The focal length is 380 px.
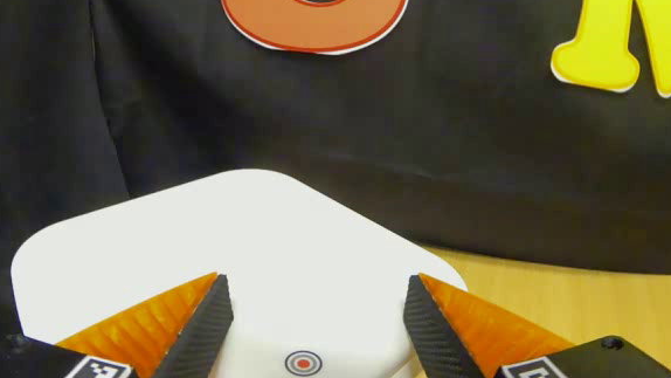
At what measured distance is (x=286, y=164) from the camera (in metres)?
0.558

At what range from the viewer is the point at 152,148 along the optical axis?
600mm

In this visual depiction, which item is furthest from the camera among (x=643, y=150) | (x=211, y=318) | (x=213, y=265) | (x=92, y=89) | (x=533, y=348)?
(x=92, y=89)

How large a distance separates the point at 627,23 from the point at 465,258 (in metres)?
0.460

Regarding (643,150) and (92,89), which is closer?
(643,150)

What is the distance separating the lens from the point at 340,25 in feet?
1.403

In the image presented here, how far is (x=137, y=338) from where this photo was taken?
0.099m

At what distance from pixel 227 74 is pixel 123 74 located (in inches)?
8.35

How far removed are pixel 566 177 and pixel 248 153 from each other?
1.539 ft

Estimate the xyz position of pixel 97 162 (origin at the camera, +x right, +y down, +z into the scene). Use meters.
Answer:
(-0.464, -0.042, 0.626)

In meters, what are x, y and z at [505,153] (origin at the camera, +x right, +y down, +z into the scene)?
(0.227, -0.046, 0.462)

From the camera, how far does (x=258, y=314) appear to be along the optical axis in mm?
156

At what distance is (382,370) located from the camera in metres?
0.145

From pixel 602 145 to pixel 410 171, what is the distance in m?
0.274

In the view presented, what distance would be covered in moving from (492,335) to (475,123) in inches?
15.79

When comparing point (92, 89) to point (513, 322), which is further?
point (92, 89)

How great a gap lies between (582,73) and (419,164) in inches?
10.32

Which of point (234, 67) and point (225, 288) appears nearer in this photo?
point (225, 288)

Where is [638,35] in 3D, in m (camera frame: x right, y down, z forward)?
(0.381, -0.192, 0.311)

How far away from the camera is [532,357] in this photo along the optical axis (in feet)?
0.284

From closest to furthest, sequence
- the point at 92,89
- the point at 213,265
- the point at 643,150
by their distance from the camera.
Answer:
1. the point at 213,265
2. the point at 643,150
3. the point at 92,89

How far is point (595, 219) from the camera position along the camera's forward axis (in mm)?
462

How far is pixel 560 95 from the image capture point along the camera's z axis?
39.3 centimetres
